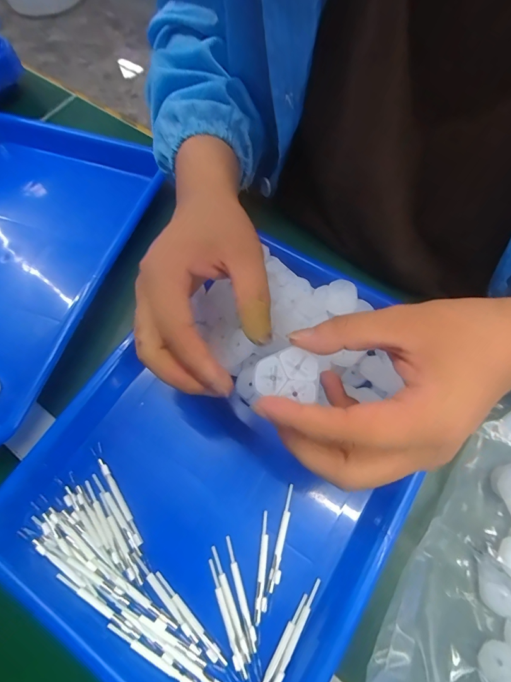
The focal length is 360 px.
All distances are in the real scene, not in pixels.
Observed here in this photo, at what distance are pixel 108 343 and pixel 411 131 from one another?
1.022ft

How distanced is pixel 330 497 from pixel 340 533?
0.083ft

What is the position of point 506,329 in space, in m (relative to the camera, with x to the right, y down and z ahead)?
(0.136, -0.006, 0.196)

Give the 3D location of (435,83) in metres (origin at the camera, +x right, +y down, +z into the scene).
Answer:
(0.102, -0.146, 0.207)

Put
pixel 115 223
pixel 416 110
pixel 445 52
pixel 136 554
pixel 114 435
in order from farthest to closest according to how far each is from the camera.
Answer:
pixel 115 223 → pixel 114 435 → pixel 136 554 → pixel 416 110 → pixel 445 52

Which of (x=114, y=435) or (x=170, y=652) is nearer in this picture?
(x=170, y=652)

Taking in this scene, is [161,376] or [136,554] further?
[136,554]

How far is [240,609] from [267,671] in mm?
38

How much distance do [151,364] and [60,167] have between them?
0.356 m

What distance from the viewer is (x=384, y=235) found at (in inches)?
11.86

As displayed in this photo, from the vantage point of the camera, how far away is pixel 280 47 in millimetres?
226

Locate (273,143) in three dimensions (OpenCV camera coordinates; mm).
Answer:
(17, -191, 350)

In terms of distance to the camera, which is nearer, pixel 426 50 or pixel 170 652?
pixel 426 50

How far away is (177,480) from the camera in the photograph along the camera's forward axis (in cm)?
27.8

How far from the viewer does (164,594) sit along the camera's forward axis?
24.3cm

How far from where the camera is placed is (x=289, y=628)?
0.772ft

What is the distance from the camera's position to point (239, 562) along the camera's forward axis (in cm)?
25.0

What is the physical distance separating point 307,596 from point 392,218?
0.934 ft

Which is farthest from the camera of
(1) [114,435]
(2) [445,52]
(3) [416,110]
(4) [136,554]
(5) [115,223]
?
(5) [115,223]

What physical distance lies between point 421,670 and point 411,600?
33 millimetres

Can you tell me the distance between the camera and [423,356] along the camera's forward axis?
0.181 metres

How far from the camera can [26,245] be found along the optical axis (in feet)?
1.209

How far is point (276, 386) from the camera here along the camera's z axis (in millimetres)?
198
